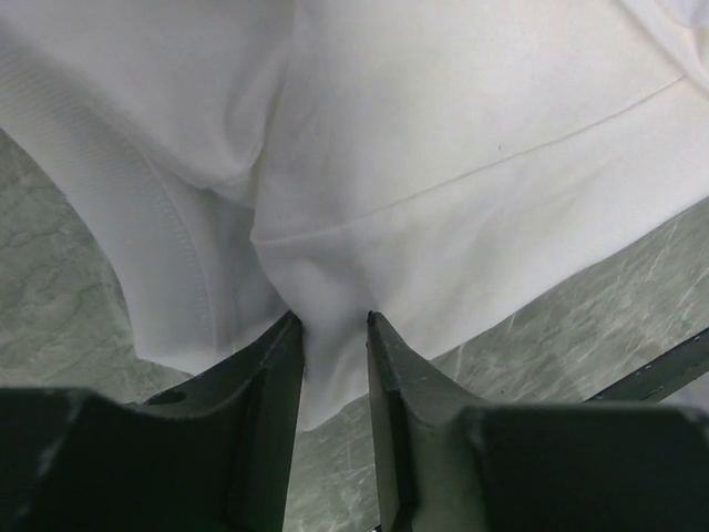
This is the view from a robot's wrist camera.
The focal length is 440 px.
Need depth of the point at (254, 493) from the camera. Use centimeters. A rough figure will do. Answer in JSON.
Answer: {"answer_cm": 8}
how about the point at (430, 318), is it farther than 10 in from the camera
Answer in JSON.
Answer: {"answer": false}
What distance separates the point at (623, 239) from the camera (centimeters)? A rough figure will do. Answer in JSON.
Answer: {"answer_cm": 15}
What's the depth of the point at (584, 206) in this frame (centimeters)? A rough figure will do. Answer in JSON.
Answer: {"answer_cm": 15}
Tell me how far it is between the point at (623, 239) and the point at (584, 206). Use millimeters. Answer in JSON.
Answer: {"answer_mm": 22}
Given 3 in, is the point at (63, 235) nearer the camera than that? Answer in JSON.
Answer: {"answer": false}
